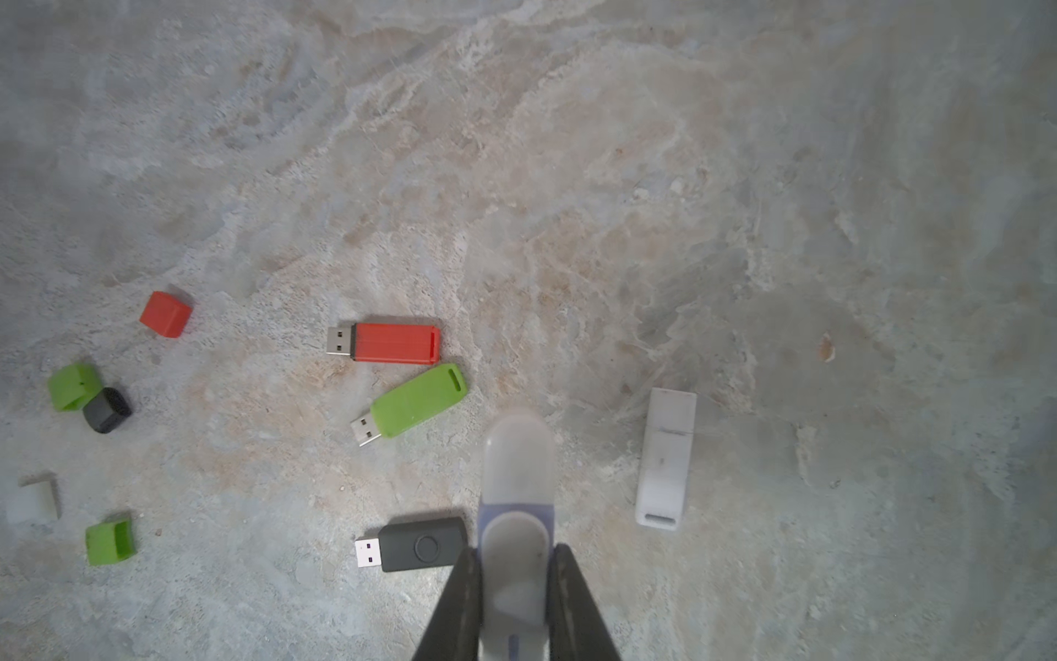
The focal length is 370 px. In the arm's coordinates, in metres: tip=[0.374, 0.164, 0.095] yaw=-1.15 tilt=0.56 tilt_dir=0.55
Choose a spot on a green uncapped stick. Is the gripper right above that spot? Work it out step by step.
Green uncapped stick: at (418, 401)
Going straight down, the gripper lands at: (515, 562)
Error right in the image ≈ -0.052 m
Error up in the image ≈ 0.035 m
Image right, in the arm's axes = (cos(yaw), sin(yaw)) = (cos(-1.15), sin(-1.15)) = (0.408, -0.913)
Image up, in the arm's axes = (-sin(yaw), cos(yaw)) = (0.913, 0.408)
Move = error right × image right + error up × image up = -0.052 × (0.408, -0.913) + 0.035 × (0.913, 0.408) = (0.011, 0.062) m
Target = tip + move = (0.374, 0.164) + (0.011, 0.062) = (0.385, 0.226) m
Distance to move = √(0.011² + 0.062²) = 0.063 m
Lined up (within 0.02 m)? 0.063 ≥ 0.02, so no
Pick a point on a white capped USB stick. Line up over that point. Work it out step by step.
White capped USB stick: at (666, 459)
Going straight down, the gripper lands at: (515, 562)
Error right in the image ≈ 0.060 m
Error up in the image ≈ 0.012 m
Image right, in the arm's axes = (cos(yaw), sin(yaw)) = (cos(-1.15), sin(-1.15)) = (0.408, -0.913)
Image up, in the arm's axes = (-sin(yaw), cos(yaw)) = (0.913, 0.408)
Move = error right × image right + error up × image up = 0.060 × (0.408, -0.913) + 0.012 × (0.913, 0.408) = (0.035, -0.050) m
Target = tip + move = (0.374, 0.164) + (0.035, -0.050) = (0.409, 0.114) m
Distance to move = √(0.035² + (-0.050)²) = 0.061 m
Lined up before the move (within 0.02 m)? 0.061 ≥ 0.02, so no
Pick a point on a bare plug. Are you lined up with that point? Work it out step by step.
Bare plug: at (420, 546)
Going straight down, the gripper lands at: (515, 562)
Error right in the image ≈ -0.050 m
Error up in the image ≈ -0.027 m, after correcting for the viewing angle (in raw pixels, the point is above the landing spot)
Image right, in the arm's axes = (cos(yaw), sin(yaw)) = (cos(-1.15), sin(-1.15)) = (0.408, -0.913)
Image up, in the arm's axes = (-sin(yaw), cos(yaw)) = (0.913, 0.408)
Move = error right × image right + error up × image up = -0.050 × (0.408, -0.913) + (-0.027) × (0.913, 0.408) = (-0.045, 0.035) m
Target = tip + move = (0.374, 0.164) + (-0.045, 0.035) = (0.329, 0.199) m
Distance to move = √((-0.045)² + 0.035²) = 0.057 m
Lined up (within 0.02 m)? 0.057 ≥ 0.02, so no
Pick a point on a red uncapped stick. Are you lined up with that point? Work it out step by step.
Red uncapped stick: at (395, 343)
Going straight down, the gripper lands at: (515, 562)
Error right in the image ≈ -0.064 m
Error up in the image ≈ 0.060 m
Image right, in the arm's axes = (cos(yaw), sin(yaw)) = (cos(-1.15), sin(-1.15)) = (0.408, -0.913)
Image up, in the arm's axes = (-sin(yaw), cos(yaw)) = (0.913, 0.408)
Move = error right × image right + error up × image up = -0.064 × (0.408, -0.913) + 0.060 × (0.913, 0.408) = (0.029, 0.083) m
Target = tip + move = (0.374, 0.164) + (0.029, 0.083) = (0.403, 0.247) m
Distance to move = √(0.029² + 0.083²) = 0.088 m
Lined up (within 0.02 m)? 0.088 ≥ 0.02, so no
